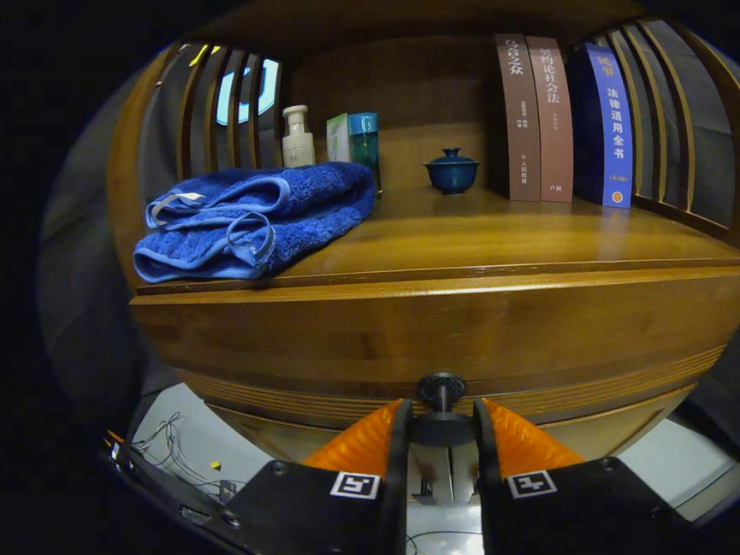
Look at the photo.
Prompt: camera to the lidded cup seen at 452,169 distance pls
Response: ~11.8 inches

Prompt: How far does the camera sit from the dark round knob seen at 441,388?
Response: ~4.7 inches

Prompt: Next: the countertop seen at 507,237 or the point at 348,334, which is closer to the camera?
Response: the point at 348,334

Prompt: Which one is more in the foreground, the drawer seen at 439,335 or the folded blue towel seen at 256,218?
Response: the drawer

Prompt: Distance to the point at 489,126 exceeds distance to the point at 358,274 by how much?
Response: ~8.8 inches

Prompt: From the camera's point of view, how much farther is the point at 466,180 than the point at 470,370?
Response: ~7.6 inches

